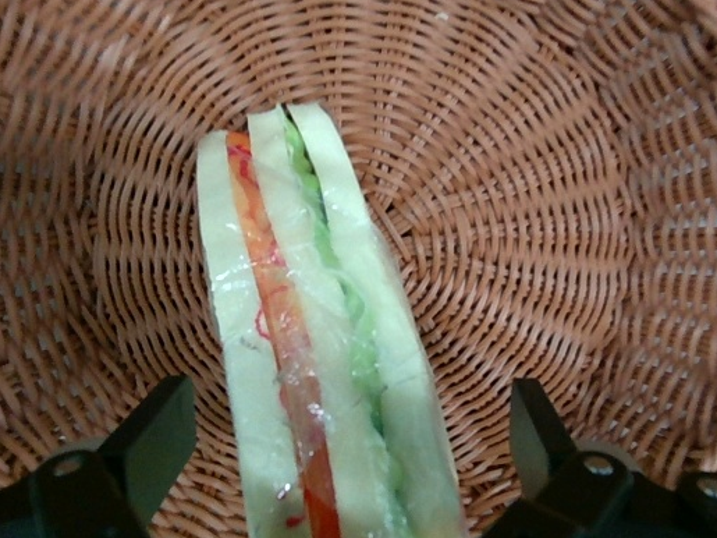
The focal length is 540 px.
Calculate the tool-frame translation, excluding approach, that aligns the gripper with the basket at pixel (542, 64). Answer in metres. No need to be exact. 0.07 metres to the right, 0.10 metres up
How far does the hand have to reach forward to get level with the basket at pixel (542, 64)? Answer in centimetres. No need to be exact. 6 centimetres
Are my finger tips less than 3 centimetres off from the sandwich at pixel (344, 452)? nope
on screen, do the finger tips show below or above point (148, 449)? above
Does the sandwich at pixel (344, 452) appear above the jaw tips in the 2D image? nope
